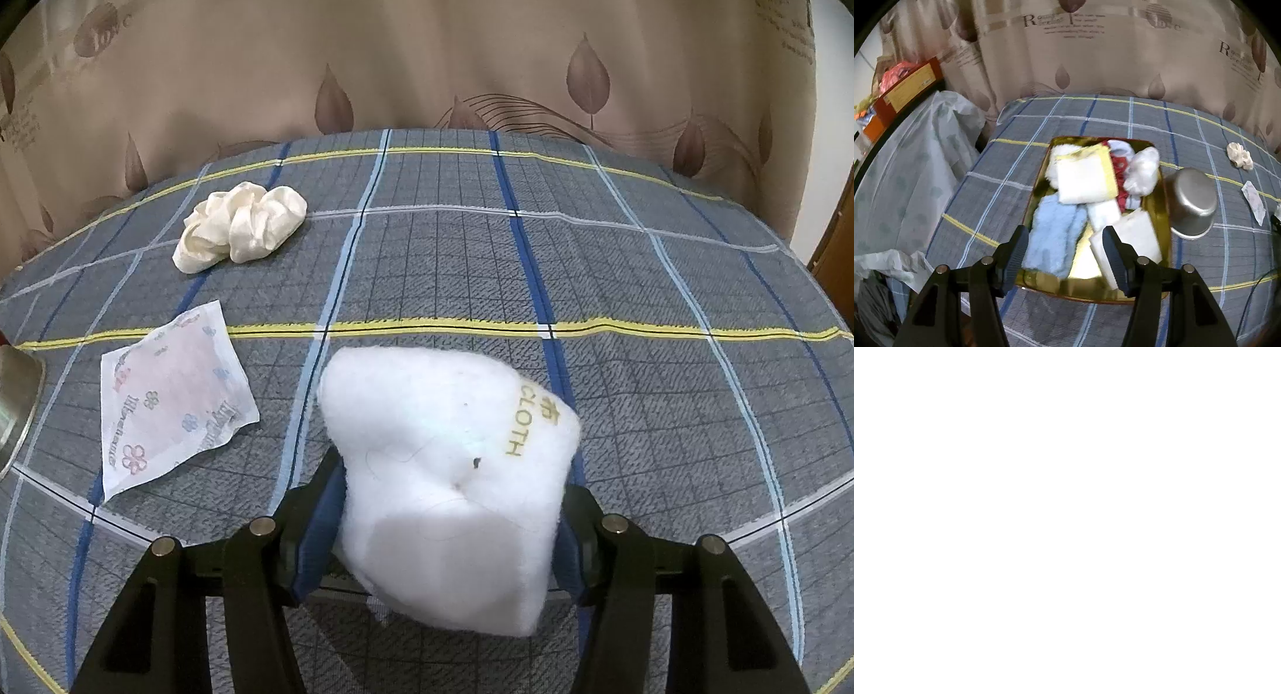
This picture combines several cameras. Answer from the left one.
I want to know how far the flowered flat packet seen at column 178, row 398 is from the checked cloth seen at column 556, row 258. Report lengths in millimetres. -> 204 millimeters
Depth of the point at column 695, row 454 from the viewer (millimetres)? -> 111 millimeters
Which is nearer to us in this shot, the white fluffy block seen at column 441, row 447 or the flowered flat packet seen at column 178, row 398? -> The white fluffy block
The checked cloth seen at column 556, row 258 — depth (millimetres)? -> 193 millimeters
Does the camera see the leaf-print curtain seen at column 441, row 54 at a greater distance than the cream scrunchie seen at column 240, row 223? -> Yes
